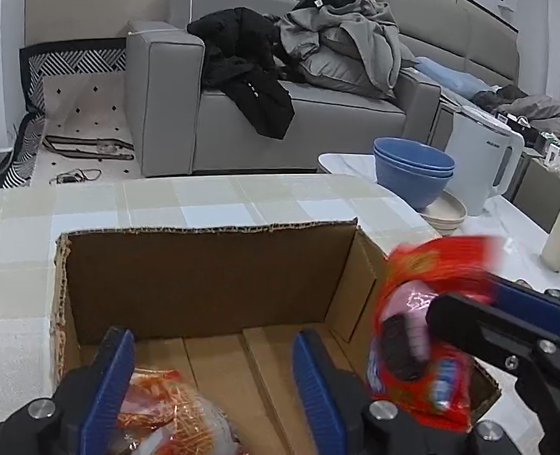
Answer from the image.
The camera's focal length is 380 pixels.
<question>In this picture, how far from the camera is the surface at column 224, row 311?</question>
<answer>approx. 32.7 cm</answer>
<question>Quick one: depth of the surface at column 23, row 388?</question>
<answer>approx. 25.1 cm</answer>
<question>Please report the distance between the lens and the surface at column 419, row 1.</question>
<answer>approx. 284.8 cm</answer>
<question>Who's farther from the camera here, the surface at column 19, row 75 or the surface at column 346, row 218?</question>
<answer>the surface at column 19, row 75</answer>
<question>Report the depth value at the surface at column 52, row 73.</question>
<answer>approx. 209.6 cm</answer>
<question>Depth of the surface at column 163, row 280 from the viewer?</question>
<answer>approx. 28.1 cm</answer>
